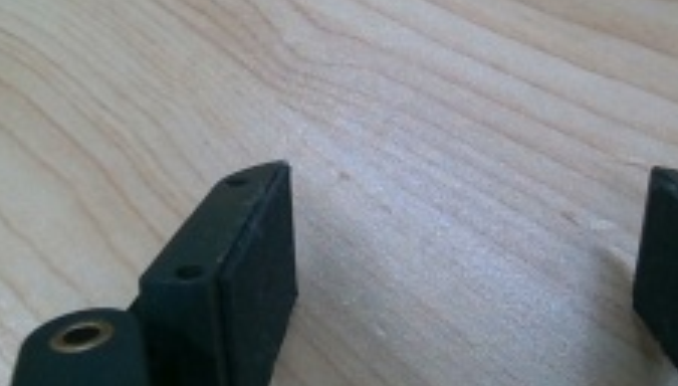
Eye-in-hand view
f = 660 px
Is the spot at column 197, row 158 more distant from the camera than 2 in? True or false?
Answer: True.
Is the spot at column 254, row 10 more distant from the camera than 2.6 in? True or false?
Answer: True.
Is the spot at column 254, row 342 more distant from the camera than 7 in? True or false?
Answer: False.
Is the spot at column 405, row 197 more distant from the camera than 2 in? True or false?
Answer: True.
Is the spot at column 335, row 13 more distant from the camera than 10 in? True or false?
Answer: False.
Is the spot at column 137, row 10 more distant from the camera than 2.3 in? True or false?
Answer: True.
